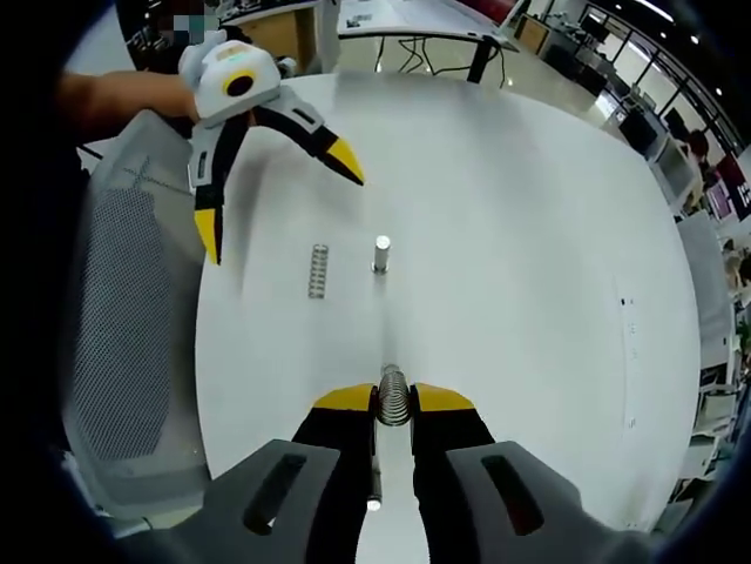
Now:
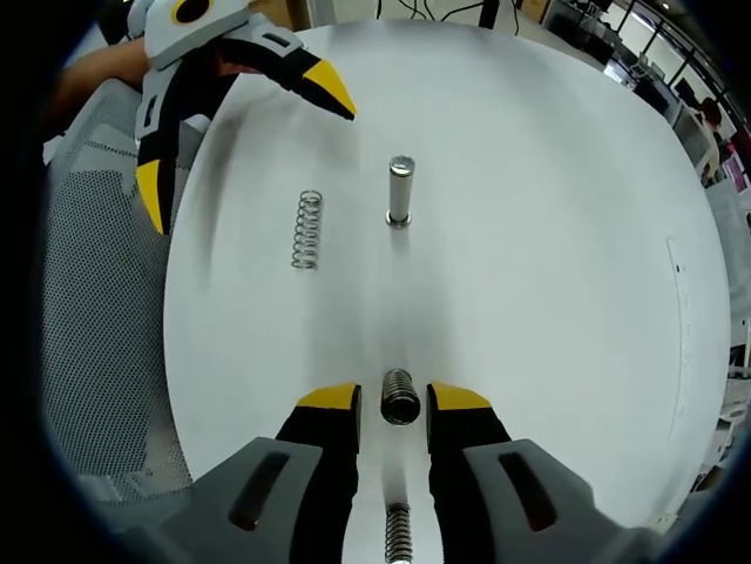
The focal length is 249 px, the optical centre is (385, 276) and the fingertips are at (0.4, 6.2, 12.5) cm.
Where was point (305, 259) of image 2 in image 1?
[317, 292]
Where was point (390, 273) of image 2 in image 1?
[376, 306]
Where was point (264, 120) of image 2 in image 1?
[283, 170]
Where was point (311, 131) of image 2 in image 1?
[324, 186]
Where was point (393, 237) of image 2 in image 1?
[376, 281]
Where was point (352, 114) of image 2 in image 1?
[362, 182]
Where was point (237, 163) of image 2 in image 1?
[262, 209]
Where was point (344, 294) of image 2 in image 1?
[345, 319]
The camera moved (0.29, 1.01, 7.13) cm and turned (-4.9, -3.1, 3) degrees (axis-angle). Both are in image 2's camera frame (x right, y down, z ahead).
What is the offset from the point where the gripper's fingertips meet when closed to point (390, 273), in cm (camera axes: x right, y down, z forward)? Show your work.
In image 1: (376, 306)
Lens distortion: small
Corrected for the turn = (376, 306) rotated by (4.9, 3.1, -3) degrees = (391, 285)
Disparity in y = 285 - 273 = 12 px
Pixels from centre = 285 - 276 = 9 px
Depth = (focal length * move down - pixels from centre * move ahead) / disparity = (249 * 1.01 - 9 * 7.13) / 12 = (251.49 - 64.17) / 12 = 187.32 / 12 = 15.6 cm
Right of the camera = (x - centre x) * depth / focal length = (390 - 385) * 15.6 / 249 = 0.3 cm
Down from the camera = (y - centre y) * depth / focal length = (273 - 276) * 15.6 / 249 = -0.2 cm
Offset = (right, down, depth) - fingertips = (0.3, -0.2, 15.6) - (0.4, 6.2, 12.5) = (-0.1, -6.4, 3.1) cm
Would the fingertips close on that exact spot? no
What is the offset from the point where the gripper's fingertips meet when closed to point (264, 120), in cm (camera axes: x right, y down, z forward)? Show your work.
In image 1: (283, 170)
Lens distortion: too large to triangulate
Estimated depth ~ 19.3 cm
Right of the camera ~ -12.2 cm
Down from the camera ~ -15.7 cm
Offset = (right, down, depth) - fingertips = (-12.2, -15.7, 19.3) - (0.4, 6.2, 12.5) = (-12.6, -21.9, 6.8) cm
Would the fingertips close on that exact spot? no
